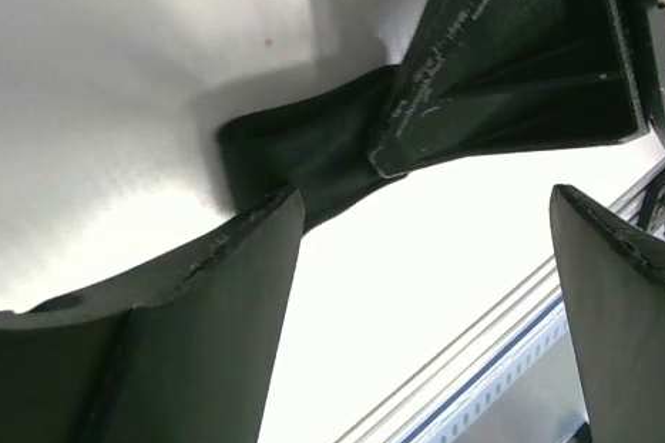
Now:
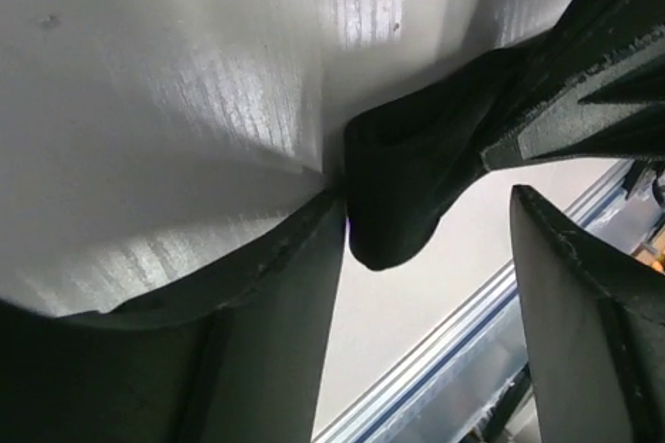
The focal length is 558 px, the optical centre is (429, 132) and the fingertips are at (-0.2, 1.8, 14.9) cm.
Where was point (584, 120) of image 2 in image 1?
[457, 117]
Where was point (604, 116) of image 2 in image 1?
[474, 110]
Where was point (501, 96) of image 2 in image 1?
[380, 103]
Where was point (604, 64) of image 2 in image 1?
[436, 57]
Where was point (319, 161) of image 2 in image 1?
[205, 165]
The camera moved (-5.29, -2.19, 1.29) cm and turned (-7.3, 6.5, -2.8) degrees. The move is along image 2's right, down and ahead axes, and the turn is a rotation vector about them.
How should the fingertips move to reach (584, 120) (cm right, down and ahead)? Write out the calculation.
Match in image 1: (457, 117)
Lens distortion: small
Without the rotation = (457, 117) rotated by (7.3, -6.5, 2.8) degrees = (396, 45)
Disparity in x = 396 - 584 = -188 px
Pixels from centre = 396 - 429 = -33 px
Depth = (focal length × move right - pixels from centre × move ahead) / disparity = (558 × (-5.29) - (-33) × 1.29) / (-188) = (-2951.82 - (-42.57)) / (-188) = -2909.25 / (-188) = 15.5 cm
Right of the camera = (x - centre x) × depth / focal length = (584 - 429) × 15.5 / 558 = 4.3 cm
Down from the camera = (y - centre y) × depth / focal length = (120 - 132) × 15.5 / 558 = -0.3 cm
From the fingertips = (right, down, depth) - fingertips = (4.3, -0.3, 15.5) - (-0.2, 1.8, 14.9) = (4.5, -2.1, 0.6) cm
Would the fingertips close on that exact spot? no
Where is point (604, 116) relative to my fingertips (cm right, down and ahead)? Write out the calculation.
Match in image 1: (474, 110)
Lens distortion: small
Without the rotation = (474, 110) rotated by (7.3, -6.5, 2.8) degrees = (413, 39)
Disparity in x = 413 - 604 = -191 px
Pixels from centre = 413 - 429 = -16 px
Depth = (focal length × move right - pixels from centre × move ahead) / disparity = (558 × (-5.29) - (-16) × 1.29) / (-191) = (-2951.82 - (-20.64)) / (-191) = -2931.18 / (-191) = 15.3 cm
Right of the camera = (x - centre x) × depth / focal length = (604 - 429) × 15.3 / 558 = 4.8 cm
Down from the camera = (y - centre y) × depth / focal length = (116 - 132) × 15.3 / 558 = -0.4 cm
From the fingertips = (right, down, depth) - fingertips = (4.8, -0.4, 15.3) - (-0.2, 1.8, 14.9) = (5.0, -2.2, 0.4) cm
Would the fingertips close on that exact spot? no
